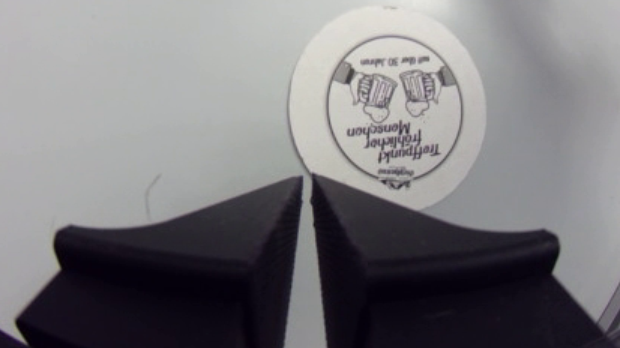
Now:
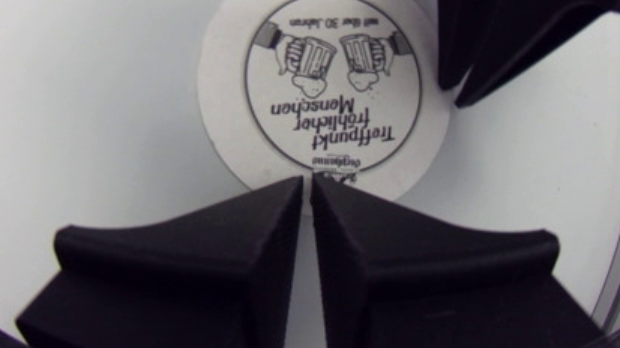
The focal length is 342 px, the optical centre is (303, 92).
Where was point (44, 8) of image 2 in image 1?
out of view
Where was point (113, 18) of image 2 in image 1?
out of view
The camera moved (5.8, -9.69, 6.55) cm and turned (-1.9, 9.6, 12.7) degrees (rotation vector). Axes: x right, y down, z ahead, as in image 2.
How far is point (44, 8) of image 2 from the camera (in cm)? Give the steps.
Same point in image 1: out of view, so can't triangulate
Estimated depth ≈ 10.6 cm
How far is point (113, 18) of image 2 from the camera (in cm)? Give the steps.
Same point in image 1: out of view, so can't triangulate
Estimated depth ≈ 11.2 cm
